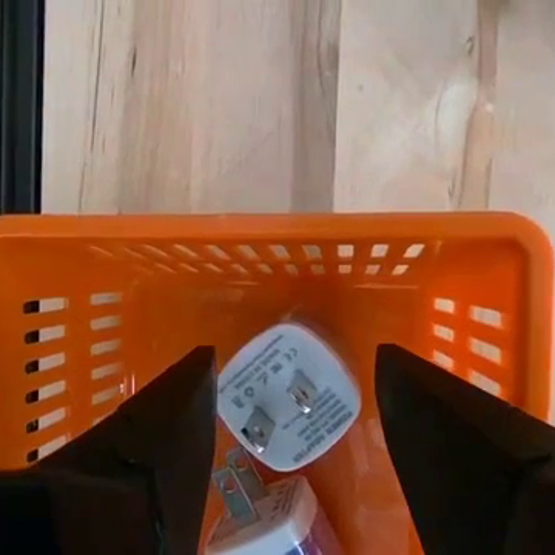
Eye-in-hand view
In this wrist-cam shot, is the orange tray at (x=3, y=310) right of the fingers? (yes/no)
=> No
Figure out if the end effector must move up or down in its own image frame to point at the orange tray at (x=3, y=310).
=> Up, in the camera frame.
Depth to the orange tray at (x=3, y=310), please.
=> Roughly 10.9 centimeters from the viewpoint.
